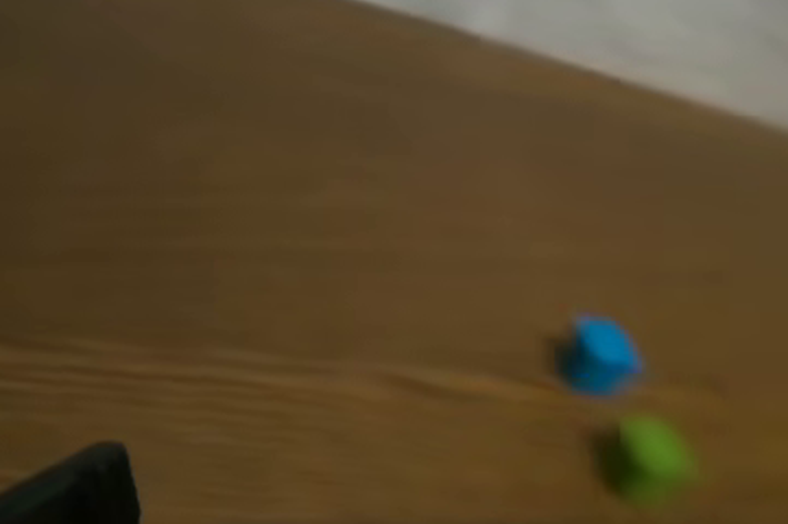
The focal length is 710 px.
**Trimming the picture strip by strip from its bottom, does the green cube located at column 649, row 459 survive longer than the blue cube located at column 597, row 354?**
no

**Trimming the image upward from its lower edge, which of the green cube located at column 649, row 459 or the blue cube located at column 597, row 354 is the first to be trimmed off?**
the green cube

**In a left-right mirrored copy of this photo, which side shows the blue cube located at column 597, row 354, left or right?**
left

